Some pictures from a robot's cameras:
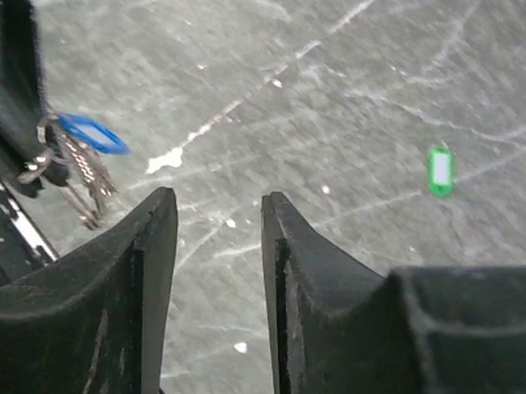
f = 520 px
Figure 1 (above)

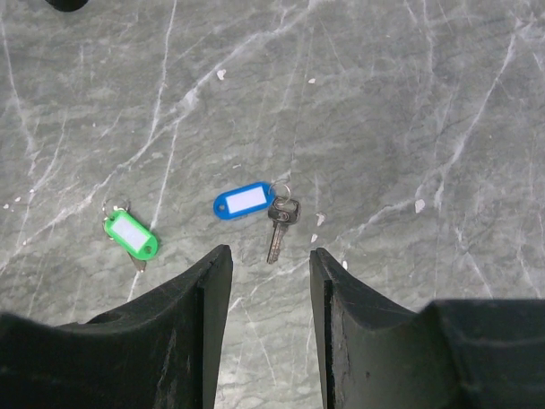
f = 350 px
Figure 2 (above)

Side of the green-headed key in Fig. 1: right.
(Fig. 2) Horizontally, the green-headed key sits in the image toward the left.
